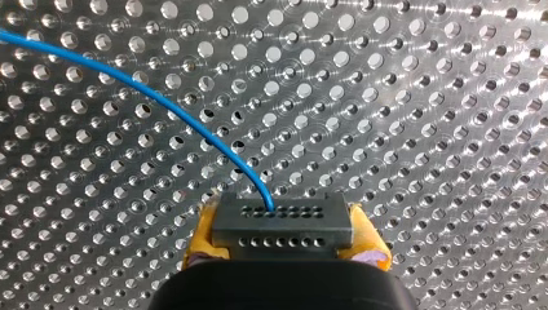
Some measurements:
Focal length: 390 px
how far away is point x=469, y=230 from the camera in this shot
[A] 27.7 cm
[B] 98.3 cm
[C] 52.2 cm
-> A
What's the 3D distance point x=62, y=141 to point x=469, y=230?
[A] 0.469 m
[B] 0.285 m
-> B
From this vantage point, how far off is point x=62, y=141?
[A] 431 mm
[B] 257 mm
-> B
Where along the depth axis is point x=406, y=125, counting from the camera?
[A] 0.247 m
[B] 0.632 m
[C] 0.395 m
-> A
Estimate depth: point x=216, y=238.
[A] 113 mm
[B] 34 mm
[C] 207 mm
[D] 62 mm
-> A
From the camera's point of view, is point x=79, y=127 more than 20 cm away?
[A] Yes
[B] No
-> A
